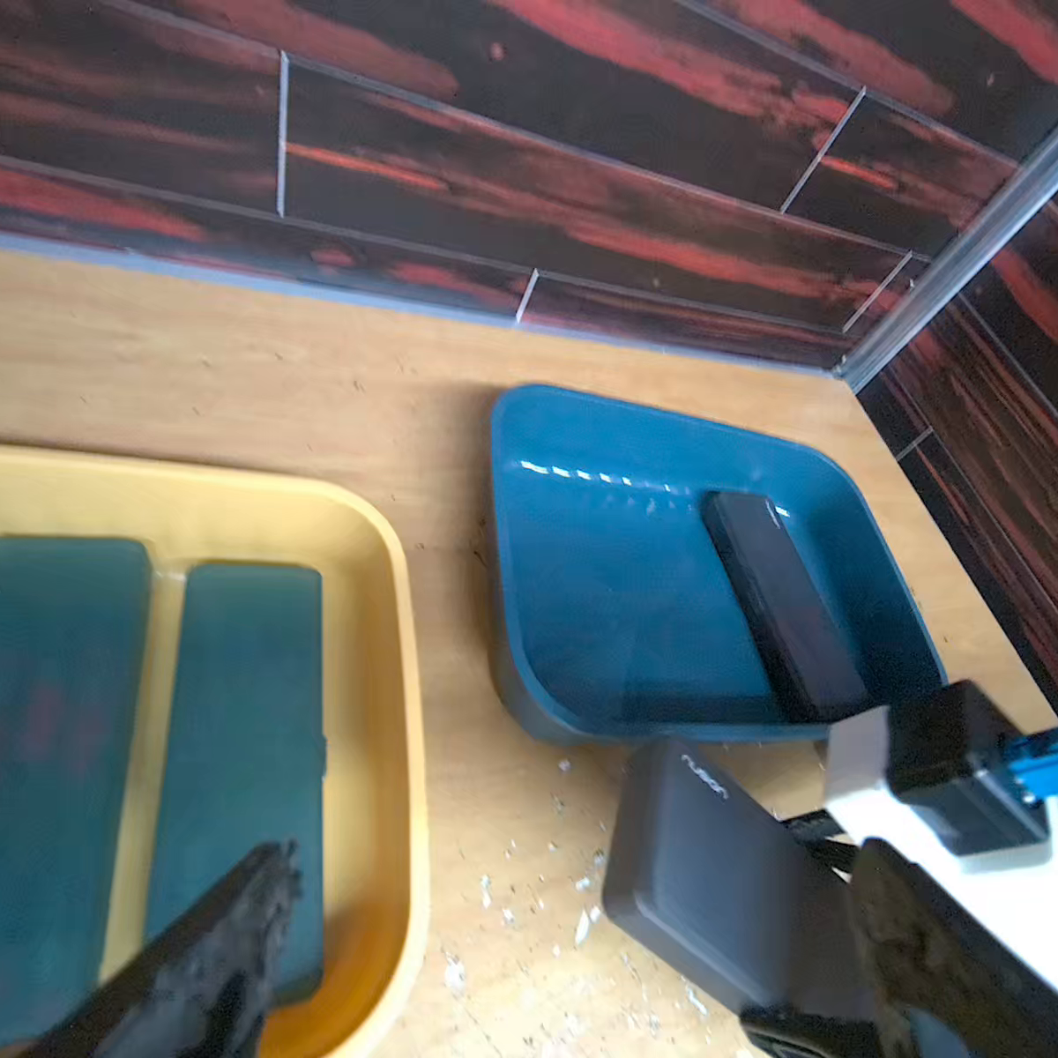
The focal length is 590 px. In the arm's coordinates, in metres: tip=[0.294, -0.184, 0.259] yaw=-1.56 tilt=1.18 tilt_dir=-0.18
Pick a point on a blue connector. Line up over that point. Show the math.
Blue connector: at (1054, 759)
Where the gripper would land: (350, 976)
Error right in the image ~ 0.129 m
Error up in the image ~ 0.030 m
Image right, in the arm's axes = (cos(yaw), sin(yaw)) = (cos(-1.56), sin(-1.56)) = (0.011, -1.000)
Image up, in the arm's axes = (-sin(yaw), cos(yaw)) = (1.000, 0.011)
Move = error right * image right + error up * image up = 0.129 * (0.011, -1.000) + 0.030 * (1.000, 0.011) = (0.031, -0.129) m
Goal = tip + move = (0.294, -0.184) + (0.031, -0.129) = (0.325, -0.313) m
Distance to move = sqrt(0.031**2 + (-0.129)**2) = 0.133 m
Lined up before the move (within 0.02 m)? 0.133 >= 0.02, so no
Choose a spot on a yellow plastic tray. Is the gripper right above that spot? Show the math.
Yellow plastic tray: at (405, 659)
Where the gripper would land: (350, 976)
Error right in the image ~ -0.004 m
Error up in the image ~ 0.117 m
Image right, in the arm's axes = (cos(yaw), sin(yaw)) = (cos(-1.56), sin(-1.56)) = (0.011, -1.000)
Image up, in the arm's axes = (-sin(yaw), cos(yaw)) = (1.000, 0.011)
Move = error right * image right + error up * image up = -0.004 * (0.011, -1.000) + 0.117 * (1.000, 0.011) = (0.117, 0.005) m
Goal = tip + move = (0.294, -0.184) + (0.117, 0.005) = (0.411, -0.179) m
Distance to move = sqrt(0.117**2 + 0.005**2) = 0.117 m
Lined up (within 0.02 m)? 0.117 >= 0.02, so no
